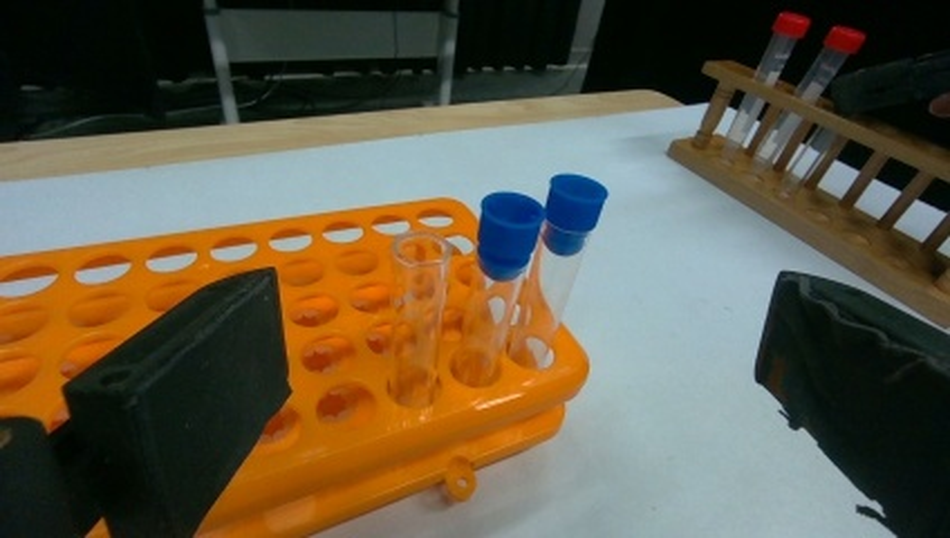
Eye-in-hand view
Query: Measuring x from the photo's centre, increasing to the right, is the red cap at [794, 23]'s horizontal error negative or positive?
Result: positive
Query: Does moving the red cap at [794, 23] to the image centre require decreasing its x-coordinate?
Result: yes
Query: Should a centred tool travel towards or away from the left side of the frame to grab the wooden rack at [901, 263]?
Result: away from
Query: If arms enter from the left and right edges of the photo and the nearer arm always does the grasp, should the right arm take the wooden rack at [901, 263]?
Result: yes
